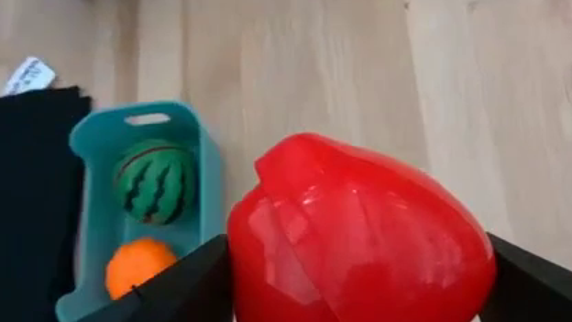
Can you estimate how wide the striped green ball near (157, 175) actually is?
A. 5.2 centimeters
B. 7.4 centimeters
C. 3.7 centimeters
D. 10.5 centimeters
A

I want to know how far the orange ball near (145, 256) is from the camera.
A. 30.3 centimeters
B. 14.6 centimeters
A

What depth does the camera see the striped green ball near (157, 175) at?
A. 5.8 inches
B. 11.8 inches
B

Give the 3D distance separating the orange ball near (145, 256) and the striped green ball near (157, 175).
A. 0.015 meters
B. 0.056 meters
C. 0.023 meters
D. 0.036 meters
B

